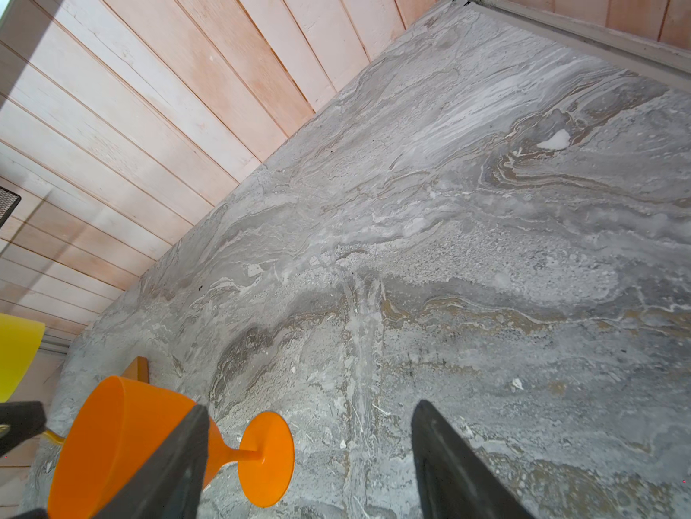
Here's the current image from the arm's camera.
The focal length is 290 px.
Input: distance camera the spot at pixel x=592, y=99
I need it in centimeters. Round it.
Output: 28 centimeters.
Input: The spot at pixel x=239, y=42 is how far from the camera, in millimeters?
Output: 421 millimeters.
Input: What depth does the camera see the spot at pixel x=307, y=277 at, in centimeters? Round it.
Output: 36 centimeters.
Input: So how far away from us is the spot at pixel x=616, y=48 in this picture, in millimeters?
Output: 301 millimeters.
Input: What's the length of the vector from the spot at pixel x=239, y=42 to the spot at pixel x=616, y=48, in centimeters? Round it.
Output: 44 centimeters.
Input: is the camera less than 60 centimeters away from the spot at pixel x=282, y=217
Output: Yes.
